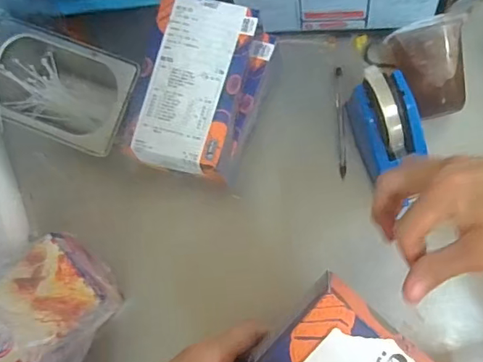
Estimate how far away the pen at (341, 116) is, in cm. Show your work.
Edges: (337, 66), (343, 179)
Physical size parallel to the image plane ~ 13.9 cm
Apparent size = sqrt((343 - 337)**2 + (179 - 66)**2) = 113 px
Focal length ~ 490 px
Depth = focal length * physical size / apparent size = 490 * 13.9 / 113 = 60.3 cm
